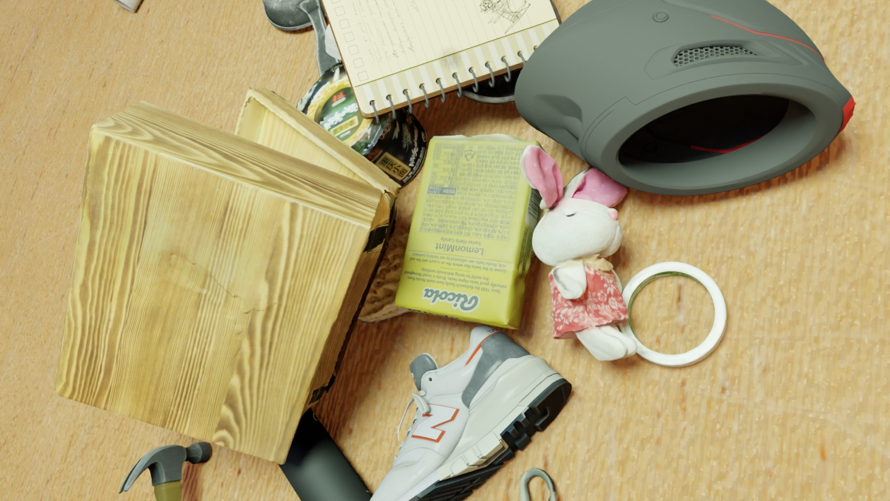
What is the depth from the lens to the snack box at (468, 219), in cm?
61.8
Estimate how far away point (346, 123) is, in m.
0.688
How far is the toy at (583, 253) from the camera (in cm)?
57.6
